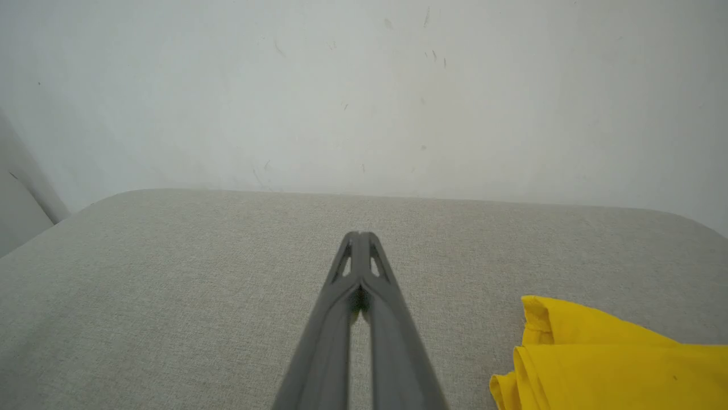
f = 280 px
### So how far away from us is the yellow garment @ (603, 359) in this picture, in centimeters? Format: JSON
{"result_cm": 17.2}

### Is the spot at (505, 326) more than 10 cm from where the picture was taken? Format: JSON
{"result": true}

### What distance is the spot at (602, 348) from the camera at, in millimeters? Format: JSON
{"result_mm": 178}

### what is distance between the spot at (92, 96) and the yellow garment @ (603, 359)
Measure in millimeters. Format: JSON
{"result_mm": 1002}

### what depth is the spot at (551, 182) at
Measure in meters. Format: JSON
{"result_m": 0.576}

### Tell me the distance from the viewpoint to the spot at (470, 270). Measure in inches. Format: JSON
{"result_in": 11.8}

